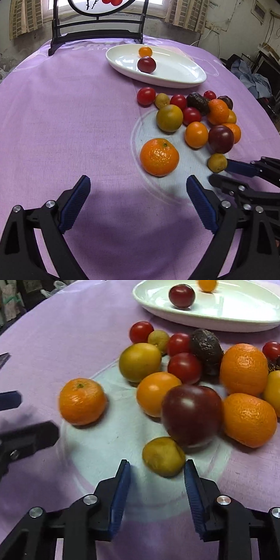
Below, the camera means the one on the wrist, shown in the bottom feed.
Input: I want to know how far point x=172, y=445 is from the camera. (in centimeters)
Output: Approximately 12cm
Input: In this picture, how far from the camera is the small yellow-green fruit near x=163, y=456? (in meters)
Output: Approximately 0.11m
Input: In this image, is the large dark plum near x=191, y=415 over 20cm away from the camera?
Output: No
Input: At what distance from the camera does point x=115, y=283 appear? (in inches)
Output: Approximately 15in
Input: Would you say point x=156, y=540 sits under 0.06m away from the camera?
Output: No
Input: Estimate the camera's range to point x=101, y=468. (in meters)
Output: Approximately 0.14m
